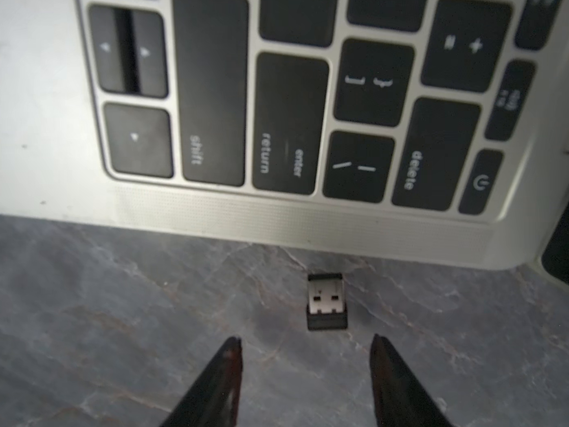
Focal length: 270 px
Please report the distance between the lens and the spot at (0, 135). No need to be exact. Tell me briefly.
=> The depth of the spot at (0, 135) is 7 centimetres.
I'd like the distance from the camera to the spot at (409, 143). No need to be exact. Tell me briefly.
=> The spot at (409, 143) is at a depth of 6 centimetres.
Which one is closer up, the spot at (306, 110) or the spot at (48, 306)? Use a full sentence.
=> From the camera's viewpoint, the closer of the spot at (306, 110) and the spot at (48, 306) is the spot at (306, 110).
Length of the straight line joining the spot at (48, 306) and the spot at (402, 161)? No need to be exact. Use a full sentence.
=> The Euclidean distance from the spot at (48, 306) to the spot at (402, 161) measures 13 centimetres.
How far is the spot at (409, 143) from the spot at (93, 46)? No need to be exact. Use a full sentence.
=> The Euclidean distance from the spot at (409, 143) to the spot at (93, 46) measures 8 centimetres.
